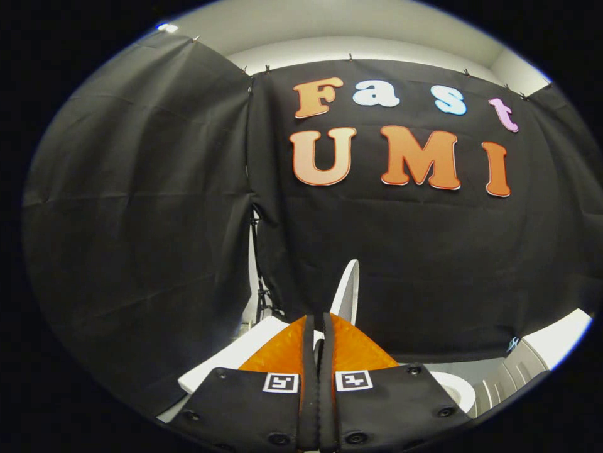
Tell me how far into the scene the point at [261, 294] sits, measured from the camera.
135.9 cm
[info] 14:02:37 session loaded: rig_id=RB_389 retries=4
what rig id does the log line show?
the rig id in the log is RB_389.
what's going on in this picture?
a fisheye view looks past a black and orange gripper with square markers toward black cloth hung up as a backdrop, with colorful letters spelling "fast umi" on it and some white objects below.
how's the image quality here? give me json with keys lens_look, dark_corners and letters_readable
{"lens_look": "fisheye", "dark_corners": true, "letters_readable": true}
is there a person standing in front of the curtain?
no, there's nobody in view.
